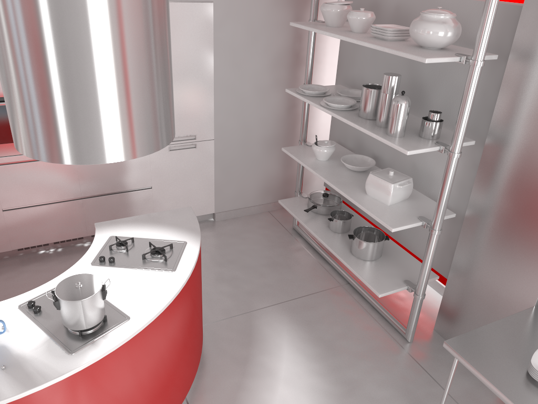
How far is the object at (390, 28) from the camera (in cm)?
295.2
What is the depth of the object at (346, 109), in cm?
340.3
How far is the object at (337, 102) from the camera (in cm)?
339.7
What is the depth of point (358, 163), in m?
3.63
